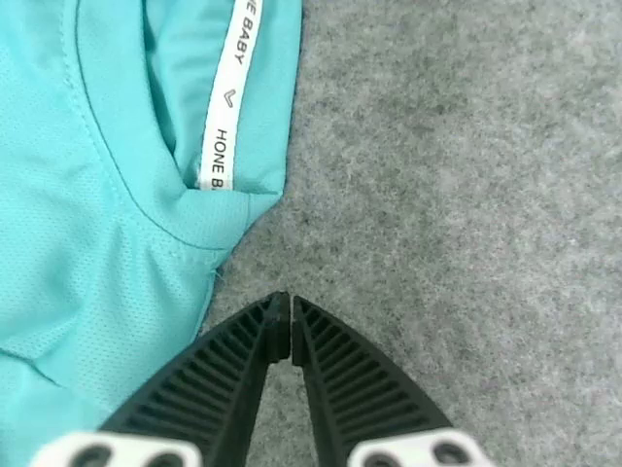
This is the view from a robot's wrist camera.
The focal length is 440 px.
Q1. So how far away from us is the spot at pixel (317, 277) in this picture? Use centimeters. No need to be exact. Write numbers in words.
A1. fourteen centimetres

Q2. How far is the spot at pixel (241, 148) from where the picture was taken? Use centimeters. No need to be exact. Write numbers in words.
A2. fourteen centimetres

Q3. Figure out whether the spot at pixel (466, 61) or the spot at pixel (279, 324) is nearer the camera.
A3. the spot at pixel (279, 324)

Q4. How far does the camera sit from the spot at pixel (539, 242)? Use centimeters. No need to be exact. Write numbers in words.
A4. fourteen centimetres

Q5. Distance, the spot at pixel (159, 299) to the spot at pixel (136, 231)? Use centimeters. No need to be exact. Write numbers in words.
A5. two centimetres

